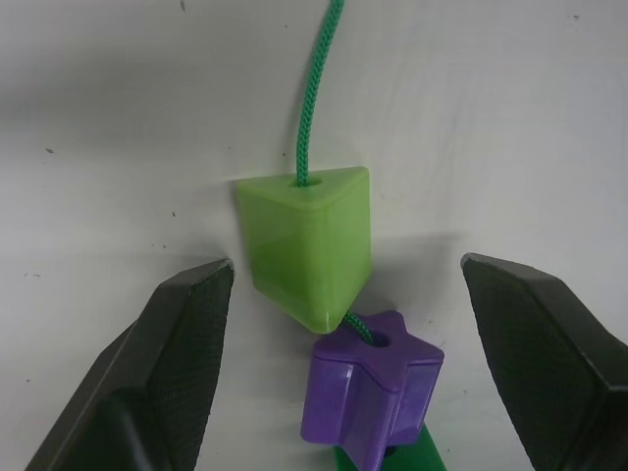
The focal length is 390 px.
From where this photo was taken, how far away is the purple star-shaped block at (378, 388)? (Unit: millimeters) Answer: 92 mm
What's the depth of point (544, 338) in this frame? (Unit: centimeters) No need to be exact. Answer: 7 cm
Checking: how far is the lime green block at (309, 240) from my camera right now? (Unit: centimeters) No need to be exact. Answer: 8 cm
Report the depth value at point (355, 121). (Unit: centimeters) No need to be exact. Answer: 10 cm
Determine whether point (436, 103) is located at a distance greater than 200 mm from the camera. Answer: no
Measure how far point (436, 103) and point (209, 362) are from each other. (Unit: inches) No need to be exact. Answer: 3 in
